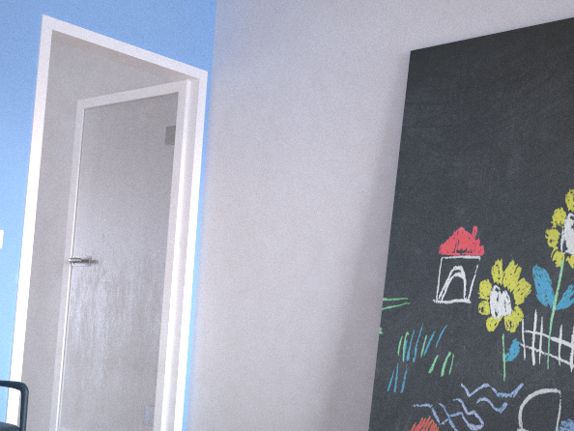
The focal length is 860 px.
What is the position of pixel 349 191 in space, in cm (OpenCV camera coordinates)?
(28, -11, 391)

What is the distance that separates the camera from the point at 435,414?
10.7ft

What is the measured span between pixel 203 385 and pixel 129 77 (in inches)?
76.3

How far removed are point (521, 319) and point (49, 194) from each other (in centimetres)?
345

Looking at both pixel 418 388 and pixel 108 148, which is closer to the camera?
pixel 418 388

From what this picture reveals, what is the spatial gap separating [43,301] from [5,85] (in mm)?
2109

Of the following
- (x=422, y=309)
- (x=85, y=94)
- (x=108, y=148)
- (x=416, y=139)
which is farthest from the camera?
(x=85, y=94)

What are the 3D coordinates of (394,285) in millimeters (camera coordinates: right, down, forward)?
(437, 287, 3520)

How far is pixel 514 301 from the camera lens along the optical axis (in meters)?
3.17

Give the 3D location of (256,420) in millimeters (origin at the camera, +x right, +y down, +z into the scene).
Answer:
(-147, 990, 4090)

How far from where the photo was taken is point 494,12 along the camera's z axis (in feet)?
11.7

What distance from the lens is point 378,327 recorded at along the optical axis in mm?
3704

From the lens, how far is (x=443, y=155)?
352 centimetres

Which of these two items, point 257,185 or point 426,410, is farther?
point 257,185

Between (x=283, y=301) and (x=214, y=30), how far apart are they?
1.58 metres

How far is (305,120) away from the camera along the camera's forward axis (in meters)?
4.15

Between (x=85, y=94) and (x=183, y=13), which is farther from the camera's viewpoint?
(x=85, y=94)

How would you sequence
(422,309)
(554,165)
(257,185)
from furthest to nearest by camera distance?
(257,185), (422,309), (554,165)

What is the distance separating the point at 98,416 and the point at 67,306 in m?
0.69

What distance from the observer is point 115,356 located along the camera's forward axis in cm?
466

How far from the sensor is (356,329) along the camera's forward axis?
3.78 meters

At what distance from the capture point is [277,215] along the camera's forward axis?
4.18 meters

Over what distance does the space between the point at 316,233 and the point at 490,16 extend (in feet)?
3.95
